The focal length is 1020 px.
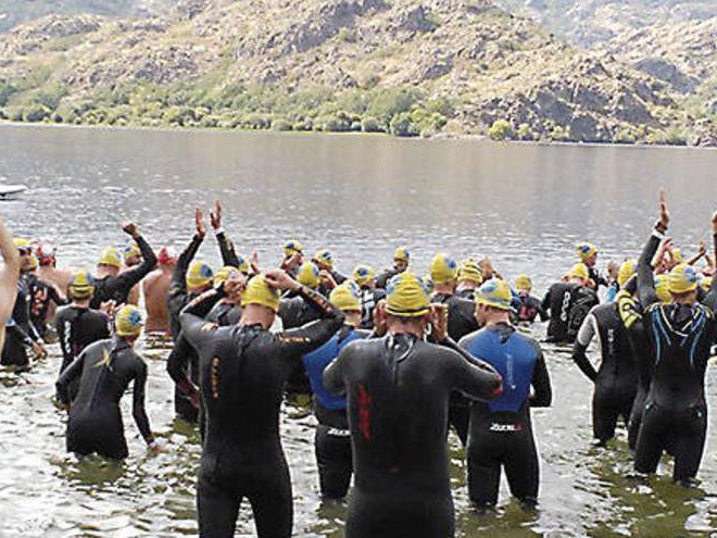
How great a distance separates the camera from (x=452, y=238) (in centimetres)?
5290

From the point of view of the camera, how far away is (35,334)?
15.9 m

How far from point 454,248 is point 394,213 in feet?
50.1

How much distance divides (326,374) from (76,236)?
4166 cm

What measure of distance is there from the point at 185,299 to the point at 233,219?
48.8 meters

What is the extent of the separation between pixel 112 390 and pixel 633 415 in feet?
21.0

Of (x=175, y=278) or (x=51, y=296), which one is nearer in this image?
(x=175, y=278)

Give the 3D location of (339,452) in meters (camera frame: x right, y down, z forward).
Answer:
(-0.20, 1.94, 10.80)

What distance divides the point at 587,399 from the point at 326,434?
295 inches

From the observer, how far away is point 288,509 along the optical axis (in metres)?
8.24

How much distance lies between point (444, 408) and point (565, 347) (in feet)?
48.0

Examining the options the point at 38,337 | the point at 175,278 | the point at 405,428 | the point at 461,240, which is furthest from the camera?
the point at 461,240

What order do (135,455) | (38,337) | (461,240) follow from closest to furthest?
(135,455) → (38,337) → (461,240)

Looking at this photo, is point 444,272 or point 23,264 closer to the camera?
point 444,272

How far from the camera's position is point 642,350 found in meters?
12.0

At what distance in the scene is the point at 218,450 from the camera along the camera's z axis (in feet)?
26.5

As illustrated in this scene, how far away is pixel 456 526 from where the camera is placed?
10785mm

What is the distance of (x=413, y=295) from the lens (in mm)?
7131

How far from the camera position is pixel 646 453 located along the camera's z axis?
11.7m

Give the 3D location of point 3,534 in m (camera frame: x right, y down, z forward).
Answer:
(-3.59, 2.68, 10.18)

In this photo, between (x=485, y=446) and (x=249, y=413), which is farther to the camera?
(x=485, y=446)

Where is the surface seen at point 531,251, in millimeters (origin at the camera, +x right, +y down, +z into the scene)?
(8133, -817, 48307)

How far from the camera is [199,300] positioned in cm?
859
